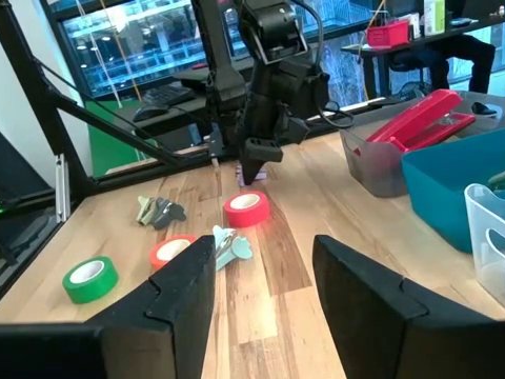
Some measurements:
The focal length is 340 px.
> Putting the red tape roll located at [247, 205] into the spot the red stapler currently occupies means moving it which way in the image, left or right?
right
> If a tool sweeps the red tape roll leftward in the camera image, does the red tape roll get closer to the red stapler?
no
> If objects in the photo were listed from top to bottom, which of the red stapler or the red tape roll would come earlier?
the red stapler
